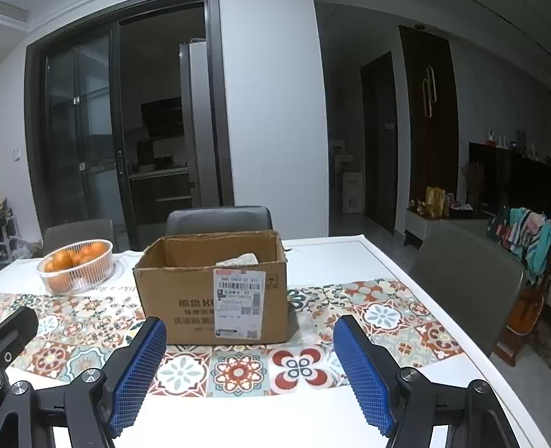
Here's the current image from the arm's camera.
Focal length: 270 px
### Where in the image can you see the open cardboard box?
column 216, row 290

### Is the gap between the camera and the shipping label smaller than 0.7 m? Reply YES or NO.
YES

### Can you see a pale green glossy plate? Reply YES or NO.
NO

